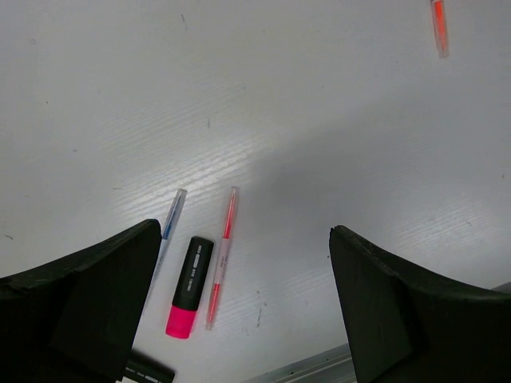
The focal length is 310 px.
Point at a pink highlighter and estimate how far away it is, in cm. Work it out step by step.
Location: (192, 277)
Opposite edges: (176, 337), (203, 238)
Span in the image = sqrt((203 - 176)**2 + (337 - 238)**2) = 103 px
True span ~ 10.6 cm
Depth = focal length * true span / span in the image = 310 * 10.6 / 103 = 31.9 cm
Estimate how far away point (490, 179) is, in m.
0.32
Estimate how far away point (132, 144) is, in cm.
32.0
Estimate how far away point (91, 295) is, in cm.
9.1
